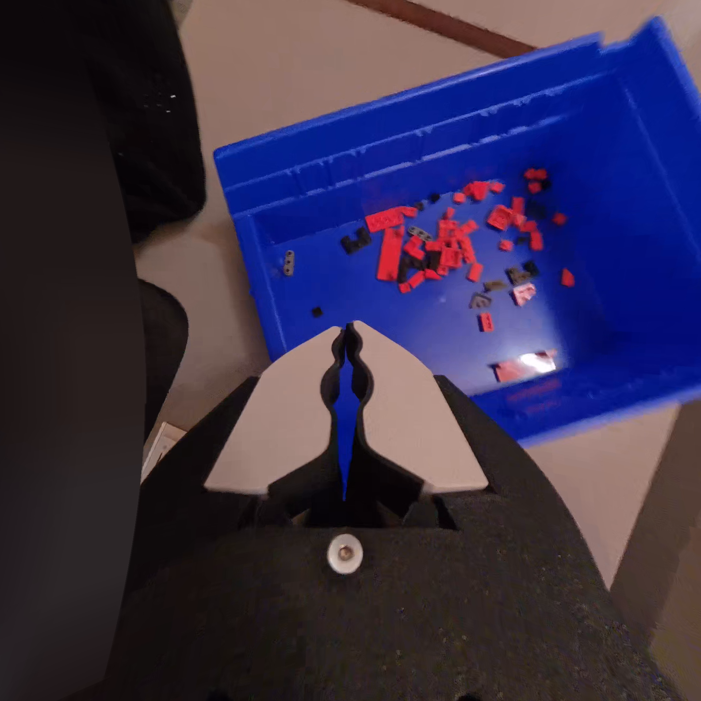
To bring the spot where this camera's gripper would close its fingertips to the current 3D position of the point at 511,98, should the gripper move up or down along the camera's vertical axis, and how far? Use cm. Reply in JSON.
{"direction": "up", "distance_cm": 15.7}

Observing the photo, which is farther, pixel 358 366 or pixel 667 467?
pixel 667 467

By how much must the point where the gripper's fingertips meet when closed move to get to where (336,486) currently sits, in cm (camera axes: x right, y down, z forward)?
(-0.9, 11.1, 7.5)

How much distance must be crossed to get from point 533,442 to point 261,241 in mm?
228

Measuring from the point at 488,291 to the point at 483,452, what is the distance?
0.726 ft

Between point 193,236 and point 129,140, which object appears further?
point 193,236

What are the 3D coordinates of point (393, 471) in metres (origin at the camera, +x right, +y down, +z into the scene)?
(0.010, 0.028, 0.067)

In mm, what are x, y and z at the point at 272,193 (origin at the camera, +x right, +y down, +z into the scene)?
(-57, -115, 215)

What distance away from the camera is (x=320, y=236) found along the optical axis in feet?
0.891

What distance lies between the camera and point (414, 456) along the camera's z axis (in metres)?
0.070

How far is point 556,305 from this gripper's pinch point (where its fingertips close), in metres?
0.218

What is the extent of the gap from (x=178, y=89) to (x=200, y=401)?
227 millimetres

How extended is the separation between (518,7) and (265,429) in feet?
1.394

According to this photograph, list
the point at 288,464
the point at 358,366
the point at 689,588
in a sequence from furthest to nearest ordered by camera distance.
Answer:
the point at 689,588, the point at 358,366, the point at 288,464

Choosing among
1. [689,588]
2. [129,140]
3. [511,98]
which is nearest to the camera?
[129,140]

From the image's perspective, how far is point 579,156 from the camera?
0.237 m

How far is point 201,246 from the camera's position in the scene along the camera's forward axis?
276mm

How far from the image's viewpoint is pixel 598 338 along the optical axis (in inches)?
10.04

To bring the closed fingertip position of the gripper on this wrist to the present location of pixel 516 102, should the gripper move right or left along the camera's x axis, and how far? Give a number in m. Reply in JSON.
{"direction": "right", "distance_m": 0.113}

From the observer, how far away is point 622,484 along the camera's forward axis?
0.259m

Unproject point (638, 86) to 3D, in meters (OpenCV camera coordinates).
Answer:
(0.187, -0.171, 0.191)

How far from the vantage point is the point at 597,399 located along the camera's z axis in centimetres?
17.5

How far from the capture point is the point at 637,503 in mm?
258

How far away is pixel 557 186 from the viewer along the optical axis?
0.862 feet

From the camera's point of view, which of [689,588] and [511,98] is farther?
[689,588]

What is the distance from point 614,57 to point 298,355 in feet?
0.911

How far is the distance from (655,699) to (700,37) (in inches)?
19.18
